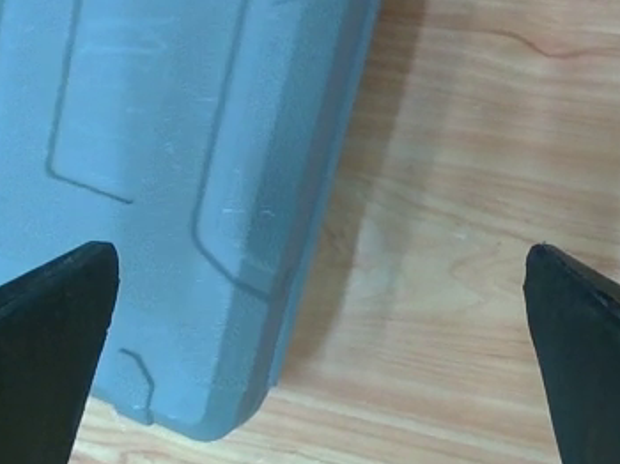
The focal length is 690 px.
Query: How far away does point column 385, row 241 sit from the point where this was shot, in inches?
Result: 9.0 in
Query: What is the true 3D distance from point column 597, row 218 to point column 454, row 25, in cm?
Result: 7.4 cm
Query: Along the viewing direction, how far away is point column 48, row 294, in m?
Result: 0.122 m
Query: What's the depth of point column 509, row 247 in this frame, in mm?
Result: 217 mm
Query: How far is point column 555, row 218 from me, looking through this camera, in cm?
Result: 21.1 cm
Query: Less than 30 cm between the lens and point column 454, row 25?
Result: yes
